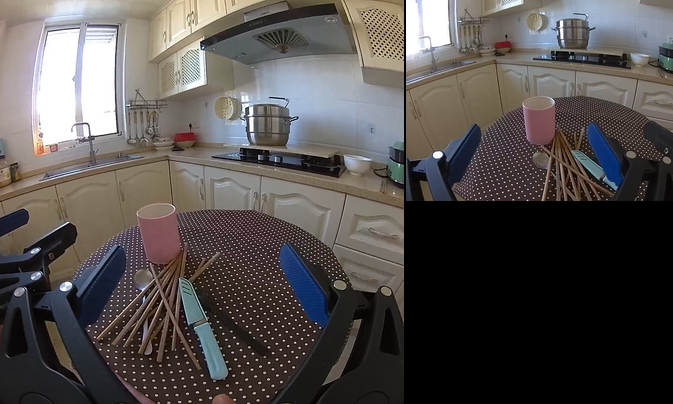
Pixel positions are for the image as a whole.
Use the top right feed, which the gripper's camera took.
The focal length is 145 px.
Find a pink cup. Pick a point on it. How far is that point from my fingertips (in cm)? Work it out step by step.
Where the fingertips would meet: pixel (533, 123), depth ≈ 13.1 cm
Pink cup: pixel (538, 119), depth ≈ 34.0 cm
Forward = object depth − fingertip depth = 34.0 − 13.1 = 20.9 cm
Right of the fingertips ≈ 1.3 cm
Down from the fingertips ≈ 4.6 cm
Straight-line distance = √(forward² + right² + down²) = √(20.9² + 1.3² + 4.6²) = 21.4 cm
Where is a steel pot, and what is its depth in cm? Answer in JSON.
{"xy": [573, 33], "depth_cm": 106.7}
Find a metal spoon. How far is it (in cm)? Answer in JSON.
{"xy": [540, 160], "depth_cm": 30.0}
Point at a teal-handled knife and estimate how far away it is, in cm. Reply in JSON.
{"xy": [589, 165], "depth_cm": 26.1}
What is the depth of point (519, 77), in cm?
126.3
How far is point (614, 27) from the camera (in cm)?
113.1
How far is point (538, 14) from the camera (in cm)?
153.4
